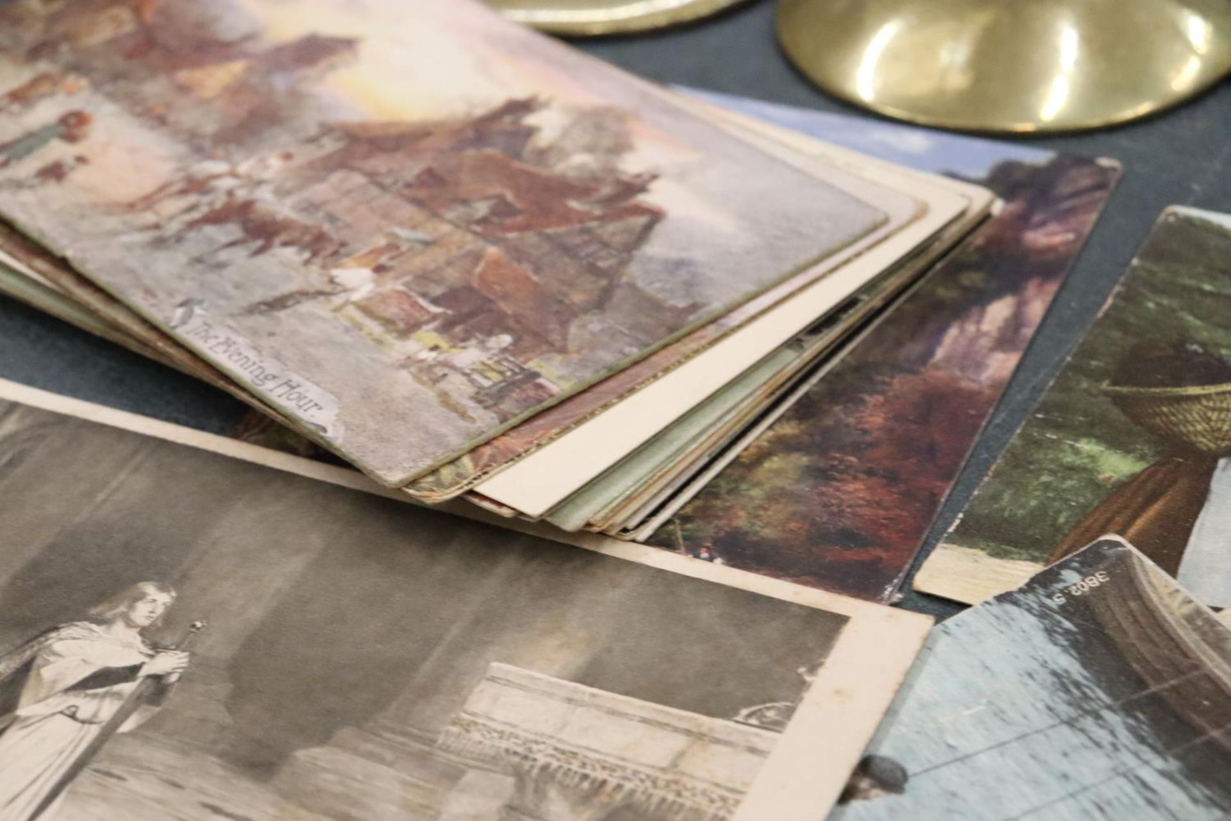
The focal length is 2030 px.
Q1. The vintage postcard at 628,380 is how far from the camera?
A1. Around 26.4 centimetres.

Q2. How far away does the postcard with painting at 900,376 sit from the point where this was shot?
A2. Around 28.2 centimetres.

